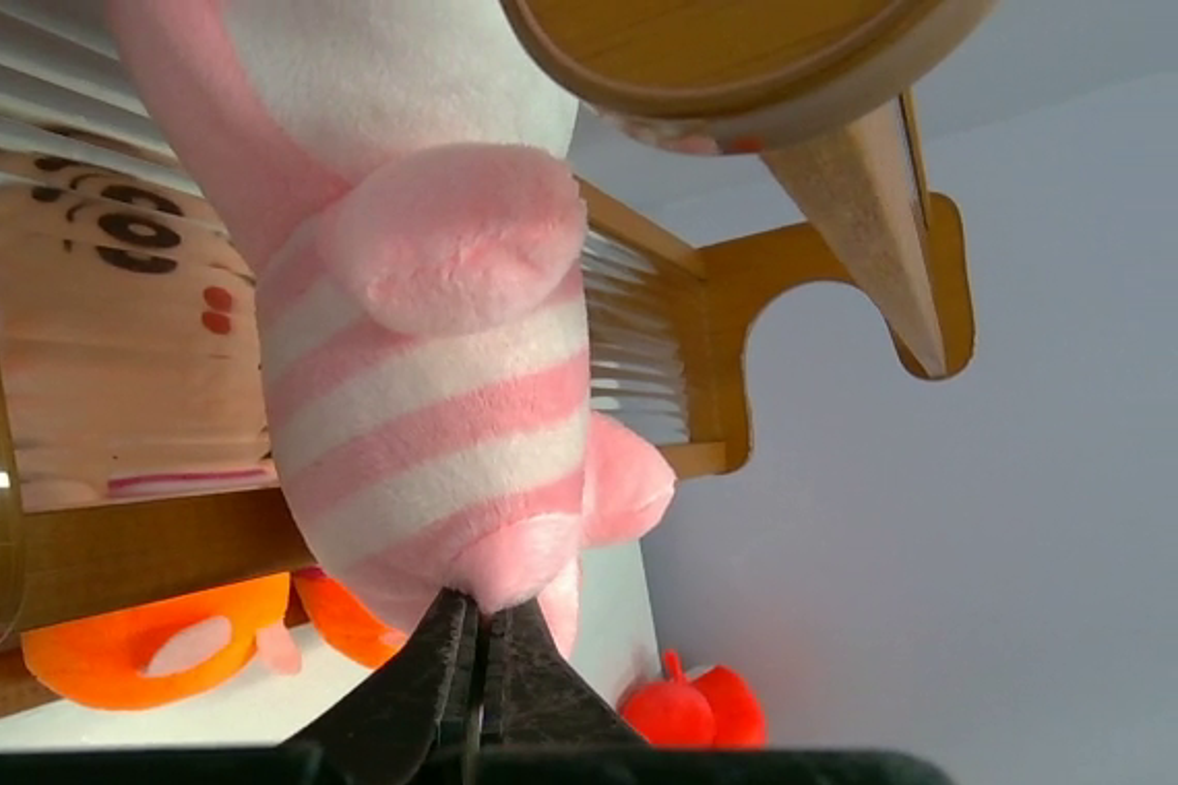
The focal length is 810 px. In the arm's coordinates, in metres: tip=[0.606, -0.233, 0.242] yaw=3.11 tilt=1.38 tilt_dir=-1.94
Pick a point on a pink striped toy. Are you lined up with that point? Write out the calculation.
Pink striped toy: at (373, 143)
Spot straight below the gripper: (490, 595)
Gap right in the picture ≈ -0.046 m
Gap up in the picture ≈ 0.064 m
Picture right, in the arm's axes = (cos(yaw), sin(yaw)) = (cos(3.11), sin(3.11)) = (-1.000, 0.032)
Picture up, in the arm's axes = (-sin(yaw), cos(yaw)) = (-0.032, -1.000)
Move = gap right × picture right + gap up × picture up = -0.046 × (-1.000, 0.032) + 0.064 × (-0.032, -1.000) = (0.044, -0.065) m
New position = tip + move = (0.606, -0.233) + (0.044, -0.065) = (0.650, -0.298) m
Distance to move = √(0.044² + (-0.065)²) = 0.078 m
Lined up (within 0.02 m)? 0.078 ≥ 0.02, so no
